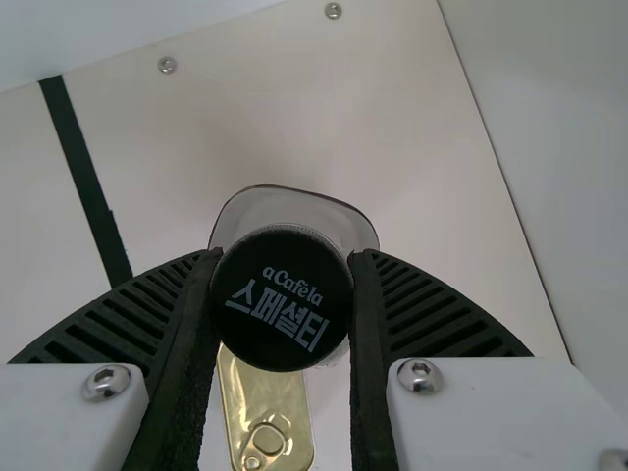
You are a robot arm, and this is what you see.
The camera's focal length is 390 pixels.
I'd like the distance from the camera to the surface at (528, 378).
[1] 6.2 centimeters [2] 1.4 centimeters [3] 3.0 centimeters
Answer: 1
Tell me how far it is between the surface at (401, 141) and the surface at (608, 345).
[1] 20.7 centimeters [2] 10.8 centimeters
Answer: 1
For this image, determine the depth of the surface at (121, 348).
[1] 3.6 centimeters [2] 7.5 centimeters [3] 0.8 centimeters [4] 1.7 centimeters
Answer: 2
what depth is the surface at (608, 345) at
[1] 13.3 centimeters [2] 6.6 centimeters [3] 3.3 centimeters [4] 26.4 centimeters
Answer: 4
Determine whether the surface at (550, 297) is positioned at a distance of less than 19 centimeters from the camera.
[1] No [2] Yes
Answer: 1
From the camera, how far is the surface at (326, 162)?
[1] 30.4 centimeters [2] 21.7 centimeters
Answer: 1
